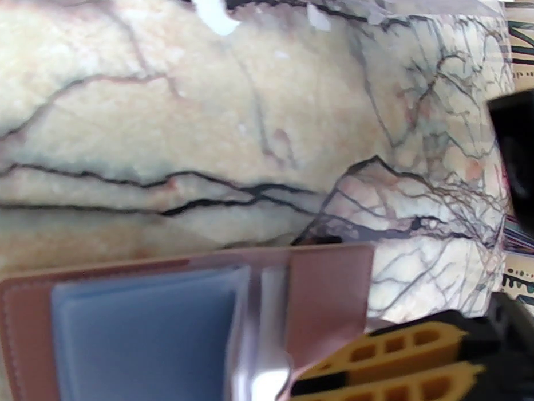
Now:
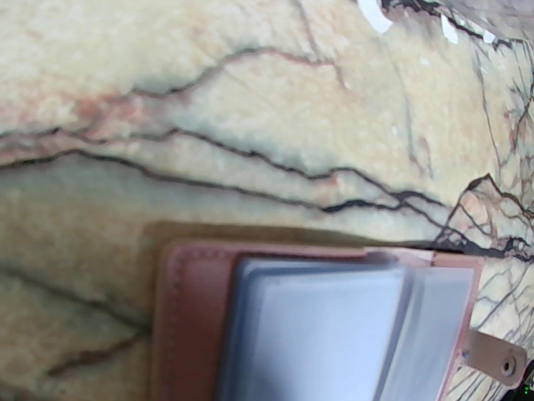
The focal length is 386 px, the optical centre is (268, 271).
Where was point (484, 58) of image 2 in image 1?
[368, 40]
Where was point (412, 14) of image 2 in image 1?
[267, 9]
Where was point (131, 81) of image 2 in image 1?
out of view
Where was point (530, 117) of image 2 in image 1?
[437, 94]
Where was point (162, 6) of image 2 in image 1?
[0, 60]
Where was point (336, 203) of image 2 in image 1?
[176, 205]
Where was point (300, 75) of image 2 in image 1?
[128, 94]
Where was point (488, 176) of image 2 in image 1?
[376, 158]
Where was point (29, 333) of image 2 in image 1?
out of view
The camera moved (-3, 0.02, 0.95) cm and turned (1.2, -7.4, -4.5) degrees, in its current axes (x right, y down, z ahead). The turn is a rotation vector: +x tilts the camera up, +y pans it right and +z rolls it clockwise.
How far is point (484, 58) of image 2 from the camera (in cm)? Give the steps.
In image 1: (368, 40)
Lens distortion: too large to triangulate
Depth by eye ~ 14.5 cm
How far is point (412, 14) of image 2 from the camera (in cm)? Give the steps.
In image 1: (267, 9)
Lens distortion: too large to triangulate
Depth by eye ~ 10.6 cm
